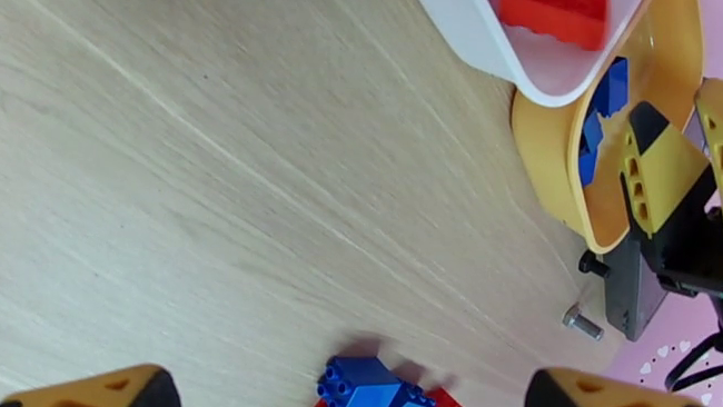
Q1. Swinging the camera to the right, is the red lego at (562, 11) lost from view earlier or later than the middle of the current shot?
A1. later

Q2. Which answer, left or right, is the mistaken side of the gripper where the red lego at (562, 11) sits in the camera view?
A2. left

